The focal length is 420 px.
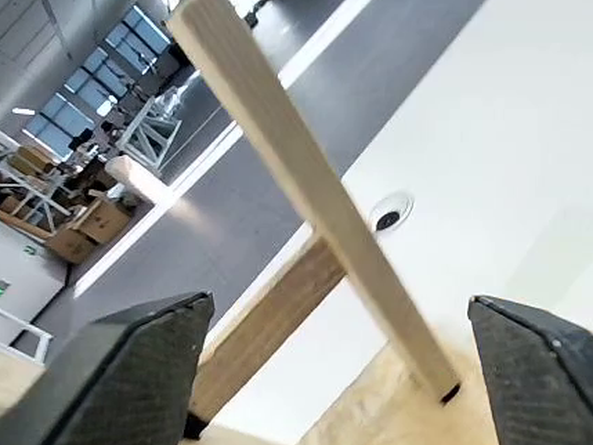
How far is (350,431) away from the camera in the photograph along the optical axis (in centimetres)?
25.9

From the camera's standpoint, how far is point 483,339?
3.58 inches

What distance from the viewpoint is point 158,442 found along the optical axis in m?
0.076

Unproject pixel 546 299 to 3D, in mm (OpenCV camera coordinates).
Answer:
(149, 45, 230)

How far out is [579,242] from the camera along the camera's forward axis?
0.785ft

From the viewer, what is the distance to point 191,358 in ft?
0.304

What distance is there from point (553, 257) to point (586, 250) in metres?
0.018

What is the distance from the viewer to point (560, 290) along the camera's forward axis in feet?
0.746

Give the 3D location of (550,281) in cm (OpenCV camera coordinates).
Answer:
(15.4, 3.5, 23.6)

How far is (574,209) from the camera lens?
259 millimetres

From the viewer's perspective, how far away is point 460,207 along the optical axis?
34.6 centimetres

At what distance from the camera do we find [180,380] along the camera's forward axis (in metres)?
0.086

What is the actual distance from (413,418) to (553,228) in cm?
15.3

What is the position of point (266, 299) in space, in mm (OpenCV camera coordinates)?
(-15, 38, 208)
